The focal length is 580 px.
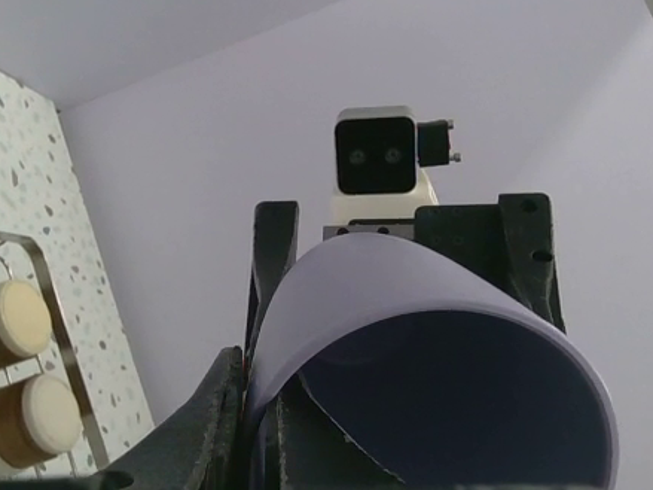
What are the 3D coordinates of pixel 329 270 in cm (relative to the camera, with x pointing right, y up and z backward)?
(0.1, -0.6, -14.3)

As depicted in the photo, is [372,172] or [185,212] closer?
[372,172]

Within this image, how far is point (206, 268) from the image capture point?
93.5cm

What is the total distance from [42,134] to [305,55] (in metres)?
0.428

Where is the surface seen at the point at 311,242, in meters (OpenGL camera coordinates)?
(-0.025, 0.004, -0.926)

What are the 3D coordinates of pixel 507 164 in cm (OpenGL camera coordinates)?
(27.6, 12.2, -90.4)

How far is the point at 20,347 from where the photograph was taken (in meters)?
0.435

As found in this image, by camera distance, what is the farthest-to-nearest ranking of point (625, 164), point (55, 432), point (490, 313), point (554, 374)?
1. point (625, 164)
2. point (55, 432)
3. point (554, 374)
4. point (490, 313)

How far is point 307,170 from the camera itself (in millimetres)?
936

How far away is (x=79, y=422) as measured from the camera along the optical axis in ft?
1.545

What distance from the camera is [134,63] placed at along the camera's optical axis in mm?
901

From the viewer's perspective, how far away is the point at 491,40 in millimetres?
919

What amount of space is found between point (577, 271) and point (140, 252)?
0.684 m

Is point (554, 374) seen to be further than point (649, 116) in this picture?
No

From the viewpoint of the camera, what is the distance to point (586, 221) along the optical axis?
88.5 centimetres

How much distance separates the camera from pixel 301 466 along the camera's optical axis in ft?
0.246

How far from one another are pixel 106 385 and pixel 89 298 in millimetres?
128

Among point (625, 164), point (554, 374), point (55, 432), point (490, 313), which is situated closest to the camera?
point (490, 313)

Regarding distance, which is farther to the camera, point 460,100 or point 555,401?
point 460,100

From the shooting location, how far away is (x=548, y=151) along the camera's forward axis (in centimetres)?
89.9

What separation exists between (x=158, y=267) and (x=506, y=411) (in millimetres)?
854

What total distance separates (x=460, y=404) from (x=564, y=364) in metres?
0.046

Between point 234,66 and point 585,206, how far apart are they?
0.593 meters
